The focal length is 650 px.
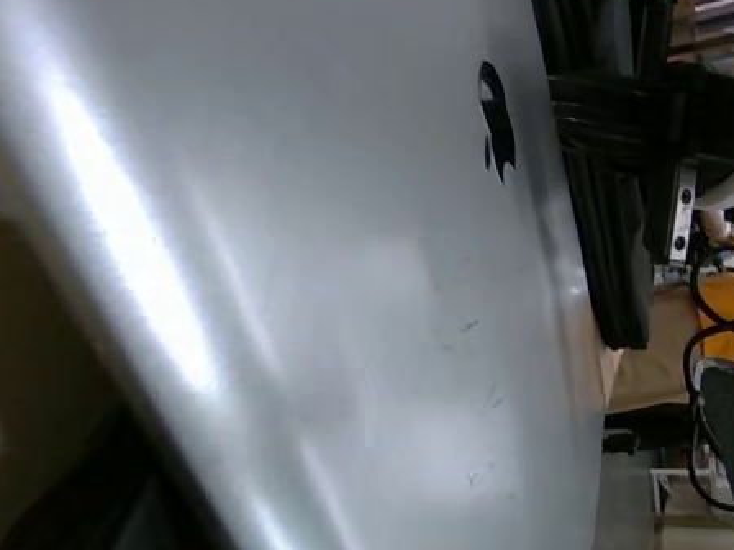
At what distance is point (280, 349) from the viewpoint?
0.072 meters

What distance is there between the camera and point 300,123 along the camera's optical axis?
0.265ft

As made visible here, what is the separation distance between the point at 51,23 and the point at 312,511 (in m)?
0.055

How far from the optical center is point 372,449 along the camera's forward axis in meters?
0.082

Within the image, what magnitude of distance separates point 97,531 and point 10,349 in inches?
0.84

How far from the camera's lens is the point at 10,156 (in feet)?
0.197

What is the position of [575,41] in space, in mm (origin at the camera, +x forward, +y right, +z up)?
(304, 99, 110)

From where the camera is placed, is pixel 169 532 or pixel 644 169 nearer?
pixel 169 532

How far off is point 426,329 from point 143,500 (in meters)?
0.053

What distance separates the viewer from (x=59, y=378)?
0.227 ft

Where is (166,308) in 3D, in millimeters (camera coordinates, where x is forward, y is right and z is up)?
(65, -20, -3)

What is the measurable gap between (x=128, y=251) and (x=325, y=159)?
0.030 metres

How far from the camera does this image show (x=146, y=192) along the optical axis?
64 millimetres

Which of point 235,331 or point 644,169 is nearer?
point 235,331

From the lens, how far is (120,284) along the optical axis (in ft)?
0.207

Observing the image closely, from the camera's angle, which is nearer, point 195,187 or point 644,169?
point 195,187

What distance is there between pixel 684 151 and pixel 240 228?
229 mm

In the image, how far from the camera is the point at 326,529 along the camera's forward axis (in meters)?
0.073

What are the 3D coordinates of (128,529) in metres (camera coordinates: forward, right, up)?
(0.062, -0.023, -0.025)

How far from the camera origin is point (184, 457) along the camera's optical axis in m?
0.066

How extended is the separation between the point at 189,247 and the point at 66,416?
2.3cm
